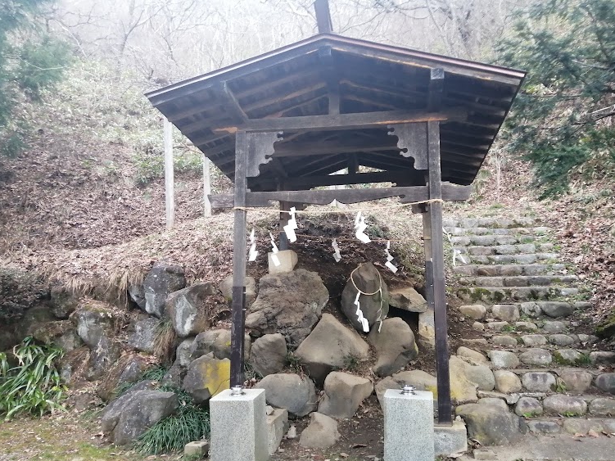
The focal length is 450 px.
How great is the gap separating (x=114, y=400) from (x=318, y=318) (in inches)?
123

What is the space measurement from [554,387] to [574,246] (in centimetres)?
451

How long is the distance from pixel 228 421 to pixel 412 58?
4.16 meters

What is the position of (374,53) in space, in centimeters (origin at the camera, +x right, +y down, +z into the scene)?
(72, -190, 479)

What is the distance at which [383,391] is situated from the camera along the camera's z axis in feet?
19.3

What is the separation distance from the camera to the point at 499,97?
4803 mm

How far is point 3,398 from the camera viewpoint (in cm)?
683

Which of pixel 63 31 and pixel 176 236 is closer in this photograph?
pixel 176 236

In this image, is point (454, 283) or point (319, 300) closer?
point (319, 300)

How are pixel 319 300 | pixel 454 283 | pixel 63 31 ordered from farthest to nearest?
pixel 63 31 > pixel 454 283 > pixel 319 300

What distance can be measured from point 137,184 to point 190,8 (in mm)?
10917

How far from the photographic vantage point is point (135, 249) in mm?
9373

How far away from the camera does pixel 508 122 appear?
7.20m

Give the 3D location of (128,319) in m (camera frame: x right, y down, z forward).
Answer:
(-3.12, 1.56, 7.80)

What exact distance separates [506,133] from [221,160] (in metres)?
4.69

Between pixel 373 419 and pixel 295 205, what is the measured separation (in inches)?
150

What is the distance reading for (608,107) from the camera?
7720 millimetres

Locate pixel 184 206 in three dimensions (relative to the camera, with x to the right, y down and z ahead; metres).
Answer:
(-3.65, -0.71, 13.29)

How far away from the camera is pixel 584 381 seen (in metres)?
5.76

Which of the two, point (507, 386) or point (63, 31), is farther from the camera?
point (63, 31)

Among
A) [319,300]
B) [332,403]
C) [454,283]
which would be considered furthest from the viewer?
[454,283]

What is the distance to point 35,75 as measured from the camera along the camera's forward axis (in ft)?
31.4

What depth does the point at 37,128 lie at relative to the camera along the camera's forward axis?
43.2ft
